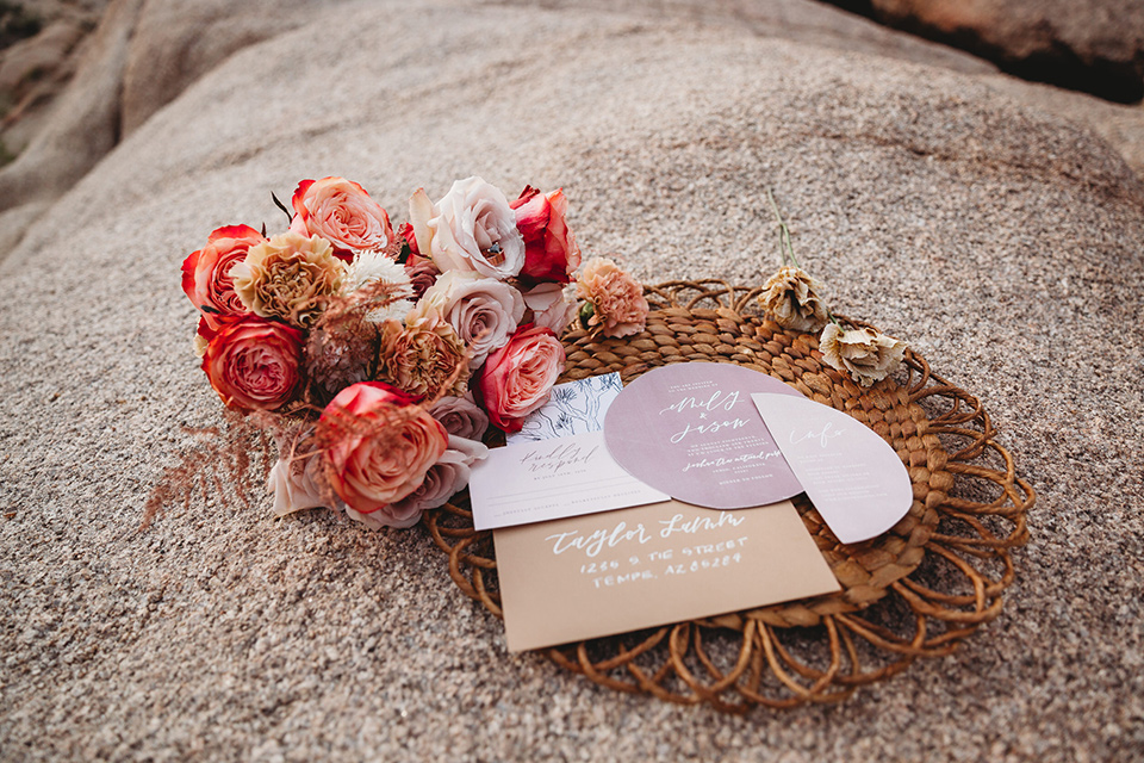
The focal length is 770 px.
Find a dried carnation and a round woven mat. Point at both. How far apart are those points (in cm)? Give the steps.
Dried carnation: at (288, 278), depth ≈ 42.8 cm
Round woven mat: at (872, 576), depth ≈ 42.8 cm
Gap in the image plane ≈ 36.5 cm
Depth gap = 42.8 − 42.8 = 0.0 cm
Straight-line distance = √(gap in the image plane² + depth gap²) = √(36.5² + 0.0²) = 36.5 cm
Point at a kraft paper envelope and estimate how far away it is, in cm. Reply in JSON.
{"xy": [651, 570], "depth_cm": 43.9}
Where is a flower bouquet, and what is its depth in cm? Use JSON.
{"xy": [395, 334], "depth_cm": 44.6}
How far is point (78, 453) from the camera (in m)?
0.61
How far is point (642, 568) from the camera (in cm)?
44.0
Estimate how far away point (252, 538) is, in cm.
51.9
